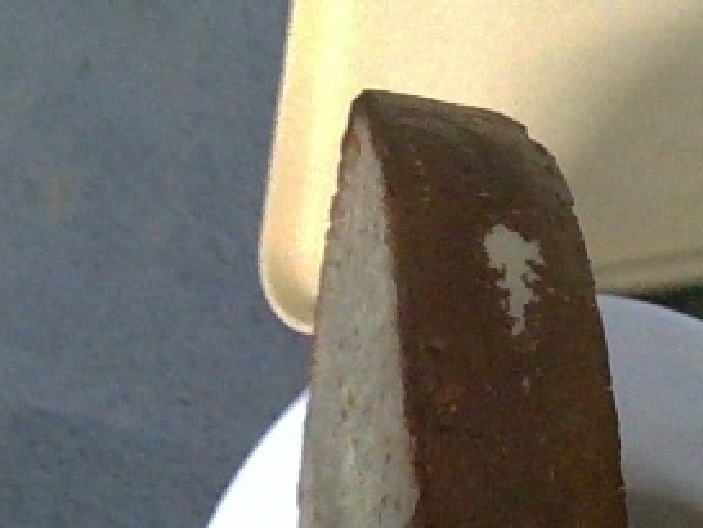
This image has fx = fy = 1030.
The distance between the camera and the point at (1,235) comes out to 49 cm.
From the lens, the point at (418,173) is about 9 cm away.
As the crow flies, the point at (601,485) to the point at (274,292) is 23 cm.
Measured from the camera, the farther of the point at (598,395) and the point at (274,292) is the point at (274,292).
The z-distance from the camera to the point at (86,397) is 40 cm.
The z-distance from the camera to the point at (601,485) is 8 cm.
